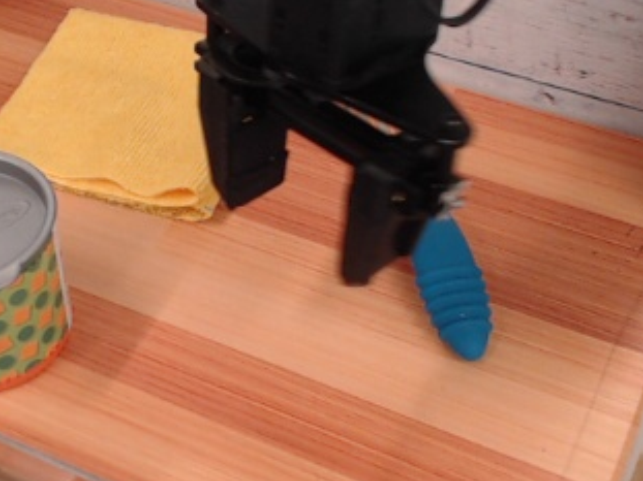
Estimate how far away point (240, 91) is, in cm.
38.6
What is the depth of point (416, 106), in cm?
34.4
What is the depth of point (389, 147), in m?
0.351
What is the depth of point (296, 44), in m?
0.353
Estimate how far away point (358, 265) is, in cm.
37.3
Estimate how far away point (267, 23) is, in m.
0.376
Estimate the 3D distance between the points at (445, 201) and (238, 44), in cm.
8.4
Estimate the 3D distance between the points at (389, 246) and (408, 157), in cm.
4.3
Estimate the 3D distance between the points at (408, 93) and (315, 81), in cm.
2.6
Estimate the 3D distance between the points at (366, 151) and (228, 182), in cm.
6.1
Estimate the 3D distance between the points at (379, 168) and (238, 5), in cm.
7.4
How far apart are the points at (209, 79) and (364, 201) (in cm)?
6.6
